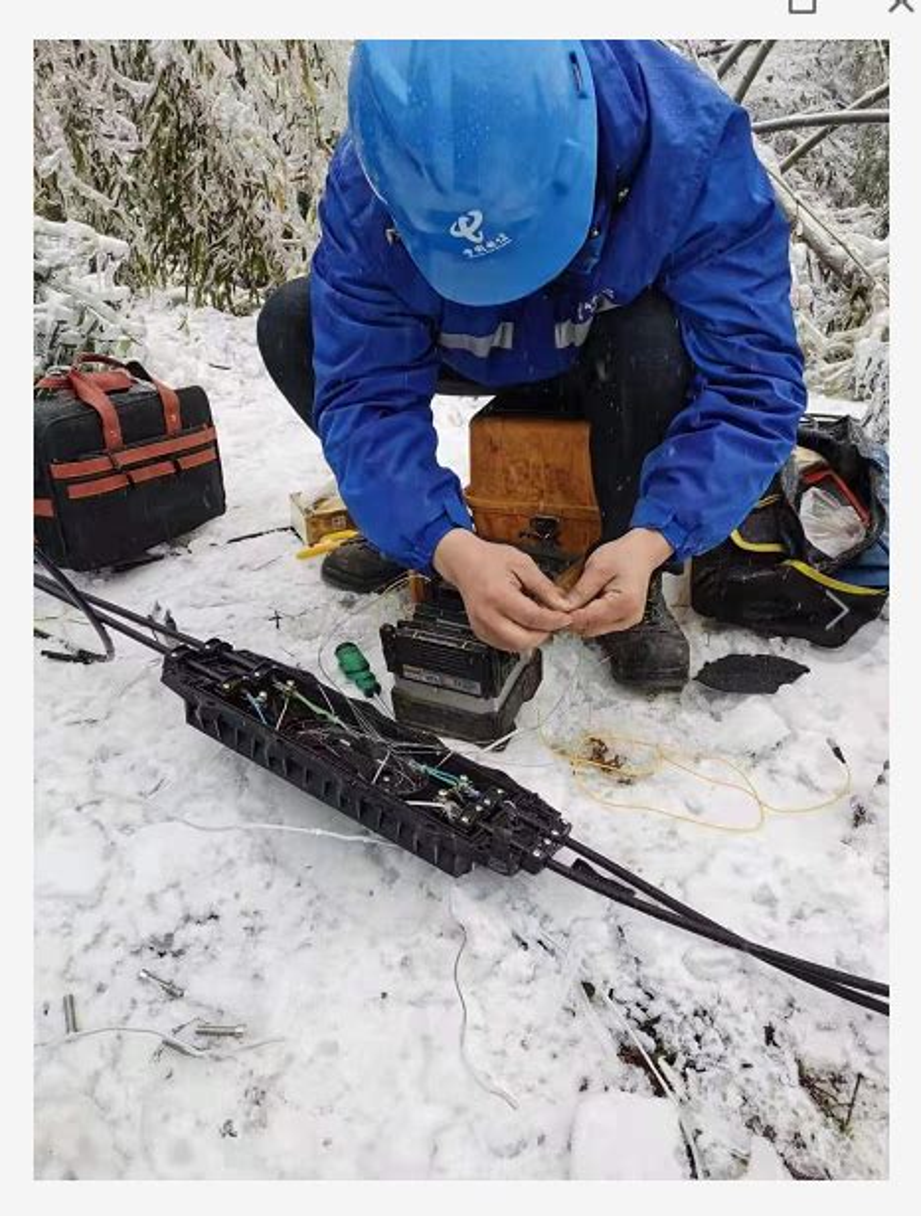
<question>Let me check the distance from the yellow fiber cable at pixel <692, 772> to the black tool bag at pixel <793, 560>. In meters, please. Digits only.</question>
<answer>0.39</answer>
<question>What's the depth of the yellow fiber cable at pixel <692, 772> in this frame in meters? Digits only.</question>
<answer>1.37</answer>
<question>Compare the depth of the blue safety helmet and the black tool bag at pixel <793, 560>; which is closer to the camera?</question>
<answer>blue safety helmet</answer>
